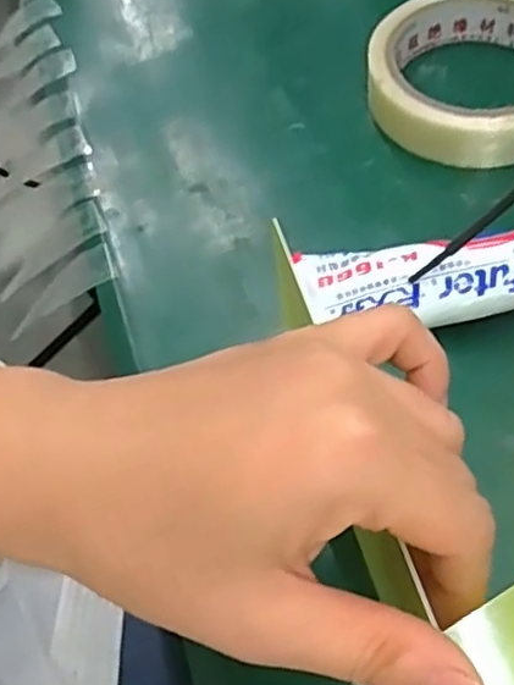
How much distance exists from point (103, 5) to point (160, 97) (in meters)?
0.081

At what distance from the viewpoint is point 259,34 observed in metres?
0.423

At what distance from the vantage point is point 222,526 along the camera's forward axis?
0.496 feet

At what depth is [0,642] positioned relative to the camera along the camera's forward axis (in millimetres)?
416

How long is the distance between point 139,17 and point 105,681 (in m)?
0.352

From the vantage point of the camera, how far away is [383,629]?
0.151m

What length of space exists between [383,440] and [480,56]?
12.30 inches

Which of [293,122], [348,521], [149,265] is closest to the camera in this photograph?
[348,521]

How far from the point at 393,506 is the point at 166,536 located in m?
0.047

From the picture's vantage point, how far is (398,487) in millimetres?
148

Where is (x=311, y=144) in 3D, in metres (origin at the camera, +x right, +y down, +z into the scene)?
(0.028, -0.089, 0.373)

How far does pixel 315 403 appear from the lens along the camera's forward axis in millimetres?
156

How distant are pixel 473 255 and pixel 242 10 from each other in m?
0.226

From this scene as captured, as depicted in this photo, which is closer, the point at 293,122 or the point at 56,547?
the point at 56,547

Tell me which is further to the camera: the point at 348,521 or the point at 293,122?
the point at 293,122

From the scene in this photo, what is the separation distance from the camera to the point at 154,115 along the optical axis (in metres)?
0.392

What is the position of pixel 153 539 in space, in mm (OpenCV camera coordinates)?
(-21, 41, 153)

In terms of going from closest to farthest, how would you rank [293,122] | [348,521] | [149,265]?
[348,521] < [149,265] < [293,122]

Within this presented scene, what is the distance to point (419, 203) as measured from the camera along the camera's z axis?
13.59 inches

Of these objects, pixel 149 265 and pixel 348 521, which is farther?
pixel 149 265

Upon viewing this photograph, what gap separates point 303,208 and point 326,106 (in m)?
0.068

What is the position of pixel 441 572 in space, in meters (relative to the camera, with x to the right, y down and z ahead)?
(0.043, 0.053, 0.166)

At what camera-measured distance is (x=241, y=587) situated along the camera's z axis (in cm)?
15.3
